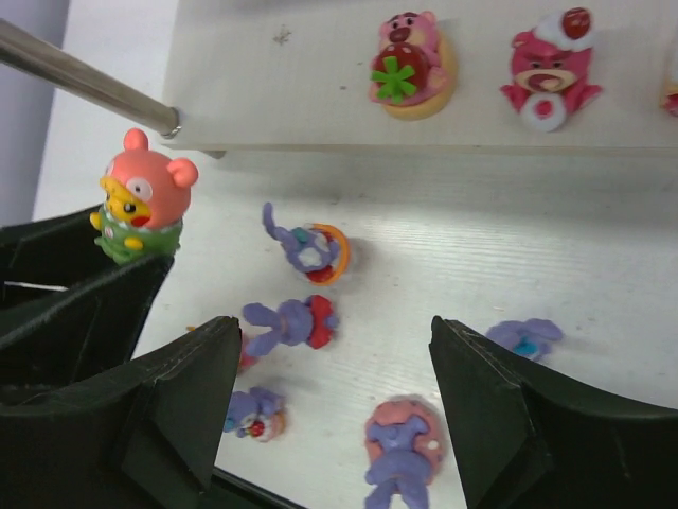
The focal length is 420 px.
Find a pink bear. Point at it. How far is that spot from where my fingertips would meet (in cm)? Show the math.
Where the fingertips would meet: at (328, 305), depth ≈ 14.9 cm
Pink bear: at (146, 186), depth ≈ 19.2 cm
Forward = object depth - fingertip depth = 19.2 - 14.9 = 4.3 cm
Right of the fingertips ≈ -8.5 cm
Down from the fingertips ≈ -5.0 cm
Distance = √(forward² + right² + down²) = √(4.3² + (-8.5)² + (-5.0)²) = 10.8 cm
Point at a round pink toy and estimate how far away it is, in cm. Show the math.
Location: (404, 442)
Opposite edges: (369, 453), (443, 453)
Size in the image = 443 - 369 = 74 px
True size ≈ 5.4 cm
Depth = focal length · true size / size in the image = 420 · 5.4 / 74 = 30.6 cm
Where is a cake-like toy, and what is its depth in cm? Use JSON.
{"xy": [413, 85], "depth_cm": 23.2}
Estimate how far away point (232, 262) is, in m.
0.41
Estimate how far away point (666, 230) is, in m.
0.26
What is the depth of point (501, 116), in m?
0.25
